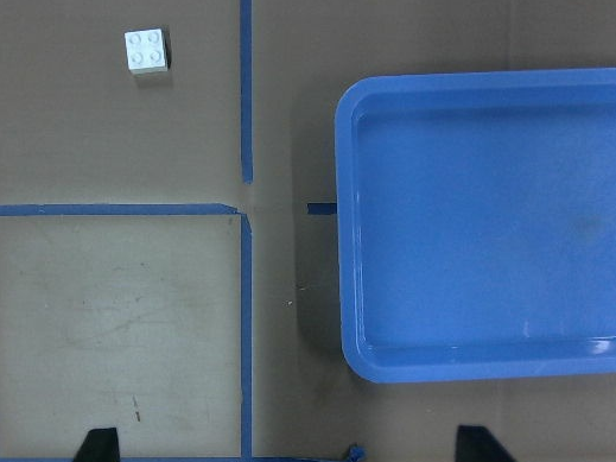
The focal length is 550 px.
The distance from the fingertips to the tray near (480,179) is 41 centimeters.
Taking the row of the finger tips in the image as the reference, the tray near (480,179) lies above it.
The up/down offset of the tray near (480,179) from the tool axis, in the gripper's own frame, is 7 centimeters up.
